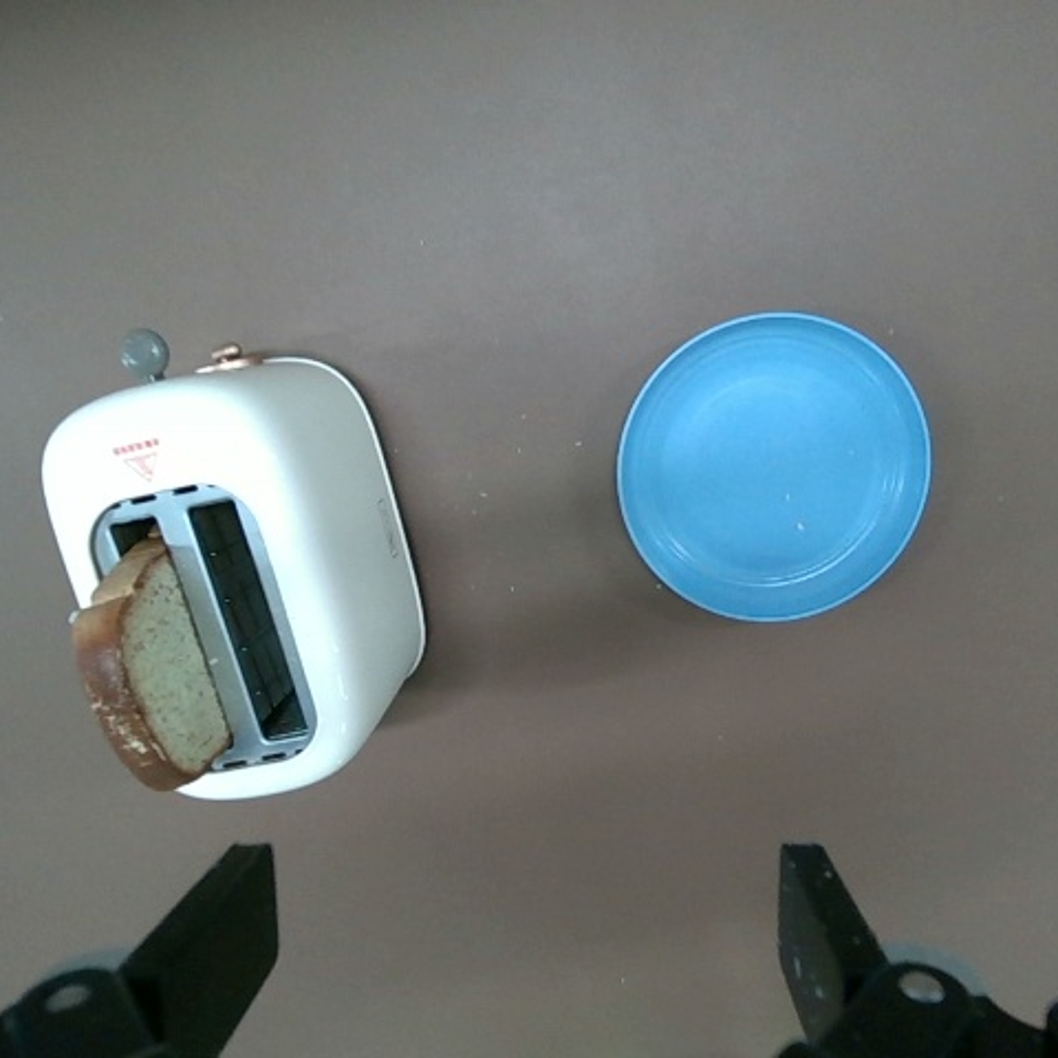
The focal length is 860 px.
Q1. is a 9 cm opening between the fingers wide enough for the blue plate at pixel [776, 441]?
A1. No

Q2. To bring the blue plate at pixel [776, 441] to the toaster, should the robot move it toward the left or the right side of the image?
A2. Left

